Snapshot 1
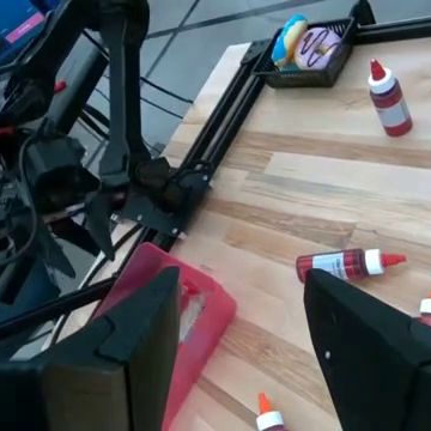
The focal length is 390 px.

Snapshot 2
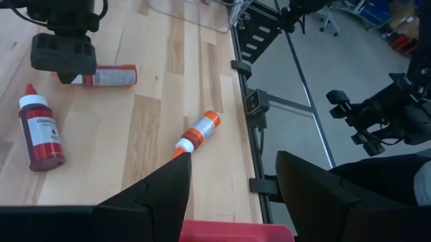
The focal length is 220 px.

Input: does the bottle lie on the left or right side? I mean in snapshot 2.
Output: left
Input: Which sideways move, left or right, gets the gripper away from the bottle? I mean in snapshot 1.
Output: left
